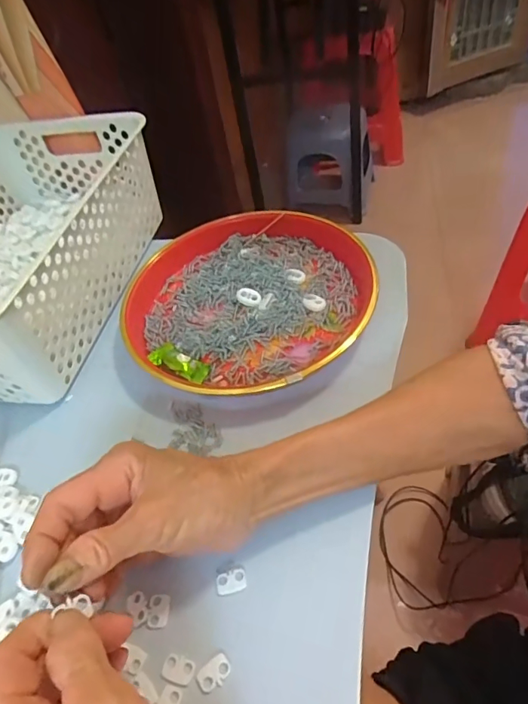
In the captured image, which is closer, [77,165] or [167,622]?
[167,622]

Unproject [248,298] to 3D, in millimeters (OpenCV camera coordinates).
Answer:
(-14, -48, 433)

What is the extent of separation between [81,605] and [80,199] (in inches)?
18.08

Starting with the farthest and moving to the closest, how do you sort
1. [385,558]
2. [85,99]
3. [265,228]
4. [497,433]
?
[85,99] → [385,558] → [265,228] → [497,433]

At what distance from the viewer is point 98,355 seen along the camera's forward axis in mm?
432

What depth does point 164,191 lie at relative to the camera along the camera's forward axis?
2.100 m

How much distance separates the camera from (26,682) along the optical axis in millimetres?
205

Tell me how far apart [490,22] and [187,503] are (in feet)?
8.762

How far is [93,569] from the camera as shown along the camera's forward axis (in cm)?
23.9

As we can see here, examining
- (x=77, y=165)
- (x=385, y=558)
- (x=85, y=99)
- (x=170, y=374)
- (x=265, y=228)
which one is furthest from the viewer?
(x=85, y=99)

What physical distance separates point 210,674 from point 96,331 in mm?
296

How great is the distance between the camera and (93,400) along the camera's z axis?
40.5cm

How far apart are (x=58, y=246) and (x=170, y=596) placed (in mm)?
269

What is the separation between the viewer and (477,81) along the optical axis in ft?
7.717

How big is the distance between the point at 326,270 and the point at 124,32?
4.745 ft

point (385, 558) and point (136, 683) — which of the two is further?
point (385, 558)

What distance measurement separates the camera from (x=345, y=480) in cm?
28.9

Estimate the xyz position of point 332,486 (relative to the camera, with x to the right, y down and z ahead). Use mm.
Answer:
(41, 80, 287)

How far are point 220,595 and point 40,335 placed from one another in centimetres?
22.9

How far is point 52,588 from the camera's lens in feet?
0.763

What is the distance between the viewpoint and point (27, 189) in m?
0.580

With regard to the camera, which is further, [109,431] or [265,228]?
[265,228]

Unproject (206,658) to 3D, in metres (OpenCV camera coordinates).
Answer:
(-0.032, 0.168, 0.264)
